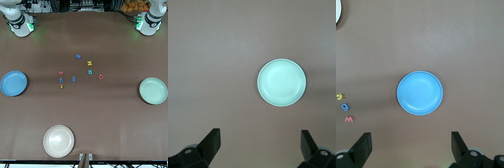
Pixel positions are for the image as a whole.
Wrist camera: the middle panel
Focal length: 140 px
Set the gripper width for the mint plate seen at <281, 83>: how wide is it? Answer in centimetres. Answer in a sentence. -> The true width of the mint plate seen at <281, 83> is 20.2 cm.
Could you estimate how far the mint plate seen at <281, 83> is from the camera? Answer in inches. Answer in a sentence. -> The mint plate seen at <281, 83> appears at a camera distance of 23.1 in.
